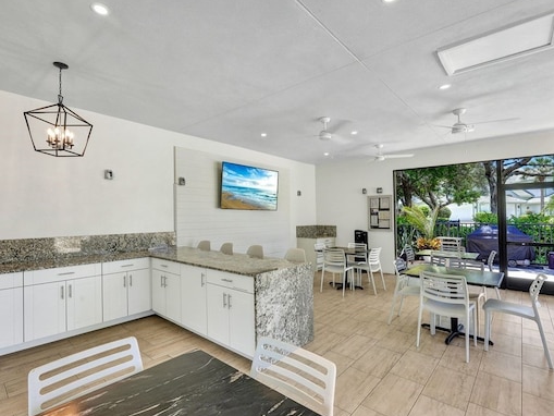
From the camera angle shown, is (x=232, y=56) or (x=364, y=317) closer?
(x=232, y=56)

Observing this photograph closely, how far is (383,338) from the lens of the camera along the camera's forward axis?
342 cm

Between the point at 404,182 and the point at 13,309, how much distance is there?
7864 millimetres

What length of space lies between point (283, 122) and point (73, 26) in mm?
2897

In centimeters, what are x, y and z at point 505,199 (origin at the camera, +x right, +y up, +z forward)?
(440, 15, 581)

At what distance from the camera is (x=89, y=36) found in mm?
2294

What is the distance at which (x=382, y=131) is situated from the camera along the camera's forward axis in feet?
16.8

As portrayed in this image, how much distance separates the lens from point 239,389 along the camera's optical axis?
3.66ft

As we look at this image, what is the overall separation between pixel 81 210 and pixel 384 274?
643cm

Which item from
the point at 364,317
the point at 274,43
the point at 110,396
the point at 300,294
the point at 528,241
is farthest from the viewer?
the point at 528,241

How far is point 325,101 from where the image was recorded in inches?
148

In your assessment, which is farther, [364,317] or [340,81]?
[364,317]

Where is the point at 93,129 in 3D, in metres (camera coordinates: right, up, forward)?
(-2.60, 1.11, 3.93)

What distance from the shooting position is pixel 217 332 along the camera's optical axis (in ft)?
9.85

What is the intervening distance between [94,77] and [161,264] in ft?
7.61

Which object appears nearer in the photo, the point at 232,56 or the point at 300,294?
the point at 232,56

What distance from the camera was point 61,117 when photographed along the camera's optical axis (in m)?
3.75

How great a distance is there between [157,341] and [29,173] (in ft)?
8.44

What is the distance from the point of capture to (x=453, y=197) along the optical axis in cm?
714

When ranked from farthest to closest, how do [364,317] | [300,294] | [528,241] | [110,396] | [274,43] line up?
[528,241], [364,317], [300,294], [274,43], [110,396]

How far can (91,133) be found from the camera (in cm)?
393

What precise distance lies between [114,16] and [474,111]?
14.7 feet

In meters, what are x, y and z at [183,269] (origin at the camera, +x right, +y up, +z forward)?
(-1.15, -0.75, 3.40)
